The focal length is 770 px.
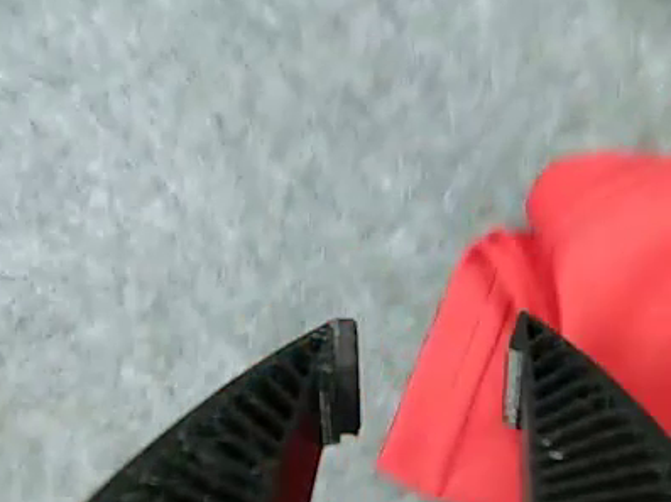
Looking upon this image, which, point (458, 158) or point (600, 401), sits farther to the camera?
point (458, 158)

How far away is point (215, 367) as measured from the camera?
0.661 ft

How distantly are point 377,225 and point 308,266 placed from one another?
2.1 centimetres

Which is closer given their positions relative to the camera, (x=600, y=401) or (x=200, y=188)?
(x=600, y=401)

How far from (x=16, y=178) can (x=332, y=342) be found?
126 mm

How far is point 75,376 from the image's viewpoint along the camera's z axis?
208 mm

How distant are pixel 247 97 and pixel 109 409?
0.09 m

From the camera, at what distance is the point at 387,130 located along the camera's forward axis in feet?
0.65

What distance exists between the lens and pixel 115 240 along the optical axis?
8.15 inches

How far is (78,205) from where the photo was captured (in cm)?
20.9

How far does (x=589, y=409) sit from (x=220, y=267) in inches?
4.66

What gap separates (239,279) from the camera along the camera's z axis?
0.20 m

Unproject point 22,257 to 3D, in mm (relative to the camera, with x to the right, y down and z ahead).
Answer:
(-83, 2, 211)

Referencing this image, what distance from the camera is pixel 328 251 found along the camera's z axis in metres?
0.20

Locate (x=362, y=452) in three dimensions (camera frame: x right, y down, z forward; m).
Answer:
(0.007, 0.051, 0.197)

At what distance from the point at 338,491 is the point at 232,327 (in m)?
0.05

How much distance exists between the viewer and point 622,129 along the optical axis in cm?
18.8

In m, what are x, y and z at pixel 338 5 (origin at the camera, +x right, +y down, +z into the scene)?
(0.001, -0.065, 0.201)

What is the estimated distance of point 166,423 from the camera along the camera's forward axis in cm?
20.3

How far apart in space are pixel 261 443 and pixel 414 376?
0.10m
